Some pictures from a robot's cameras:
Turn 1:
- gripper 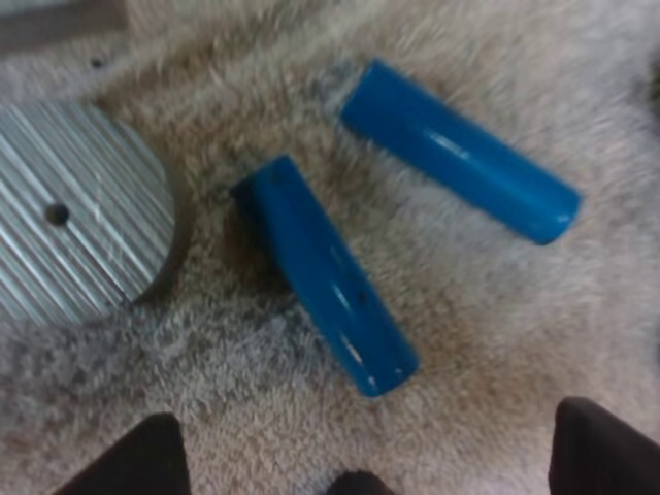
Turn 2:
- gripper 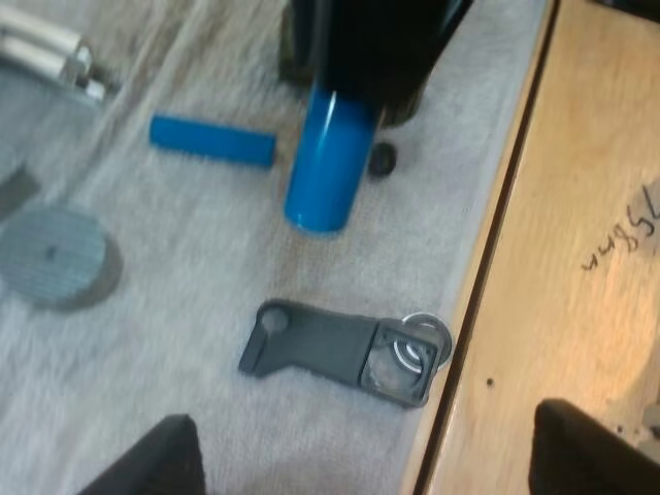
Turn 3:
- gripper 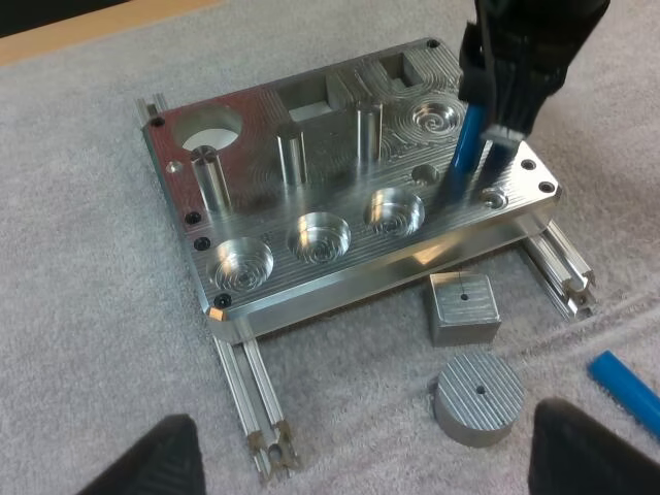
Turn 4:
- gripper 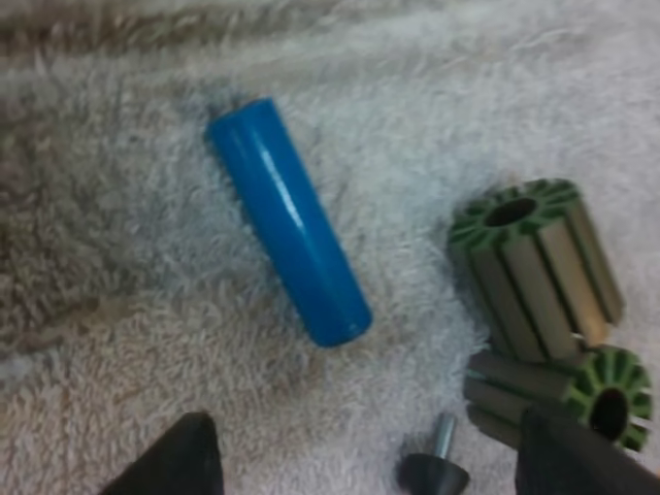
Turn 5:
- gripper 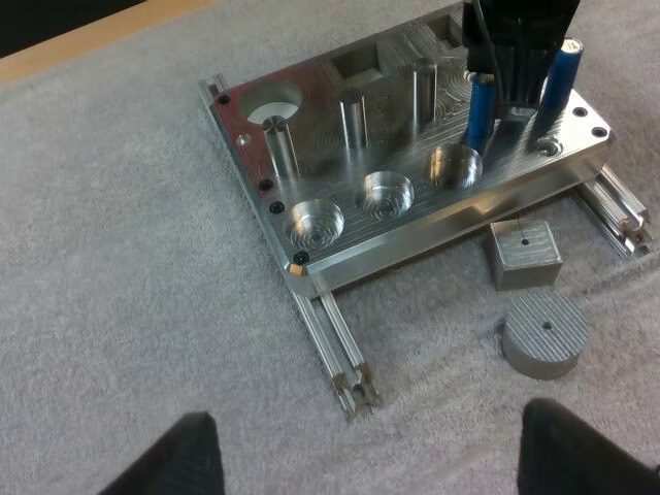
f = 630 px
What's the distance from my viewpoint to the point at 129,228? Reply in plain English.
The point at 129,228 lies at roughly 20 in from the camera.
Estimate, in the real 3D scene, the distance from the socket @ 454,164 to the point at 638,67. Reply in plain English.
Straight-line distance, the socket @ 454,164 to the point at 638,67: 9 in.
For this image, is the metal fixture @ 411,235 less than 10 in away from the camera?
No
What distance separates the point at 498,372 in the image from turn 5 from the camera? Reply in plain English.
The distance from the camera to the point at 498,372 in the image from turn 5 is 16 in.
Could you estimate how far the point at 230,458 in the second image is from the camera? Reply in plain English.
The scene depth at the point at 230,458 in the second image is 12 in.
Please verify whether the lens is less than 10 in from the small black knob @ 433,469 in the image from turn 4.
Yes
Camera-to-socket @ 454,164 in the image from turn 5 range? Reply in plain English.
From the lens, the socket @ 454,164 in the image from turn 5 is about 17 in away.
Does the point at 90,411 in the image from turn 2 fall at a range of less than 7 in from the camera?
No
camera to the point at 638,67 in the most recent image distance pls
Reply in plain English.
The point at 638,67 in the most recent image lies at roughly 21 in from the camera.
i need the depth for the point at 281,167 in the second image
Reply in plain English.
The picture puts the point at 281,167 in the second image at a depth of 14 in.
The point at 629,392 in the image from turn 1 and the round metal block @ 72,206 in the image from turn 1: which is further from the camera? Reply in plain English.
Between the point at 629,392 in the image from turn 1 and the round metal block @ 72,206 in the image from turn 1, the one lying at greater depth is the point at 629,392 in the image from turn 1.
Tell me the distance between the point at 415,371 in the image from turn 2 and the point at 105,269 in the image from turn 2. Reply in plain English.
The point at 415,371 in the image from turn 2 and the point at 105,269 in the image from turn 2 are 6 in apart.
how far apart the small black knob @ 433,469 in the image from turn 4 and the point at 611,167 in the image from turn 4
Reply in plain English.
distance from the small black knob @ 433,469 in the image from turn 4 to the point at 611,167 in the image from turn 4 is roughly 5 in
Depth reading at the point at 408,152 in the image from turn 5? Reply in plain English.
The point at 408,152 in the image from turn 5 lies at roughly 17 in from the camera.
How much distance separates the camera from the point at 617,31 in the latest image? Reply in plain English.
From where the picture was taken, the point at 617,31 in the latest image is about 22 in away.
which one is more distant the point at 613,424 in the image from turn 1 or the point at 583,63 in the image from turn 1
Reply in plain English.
Looking at the point at 613,424 in the image from turn 1 and the point at 583,63 in the image from turn 1, the one further back is the point at 583,63 in the image from turn 1.
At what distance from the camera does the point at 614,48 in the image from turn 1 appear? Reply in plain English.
The point at 614,48 in the image from turn 1 appears at a camera distance of 7 in.
